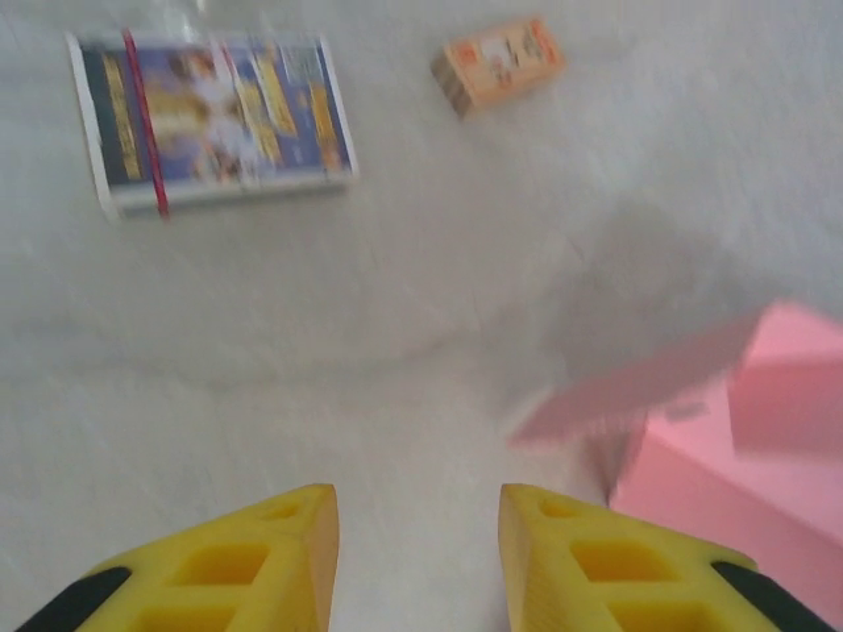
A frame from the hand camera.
> From the camera's view, which side of the gripper is the card pack near (211,116) not on, right or left?
right
> Pushing the card pack near (211,116) from its left side in the image, would it travel toward the edge or the middle of the photo?
the middle
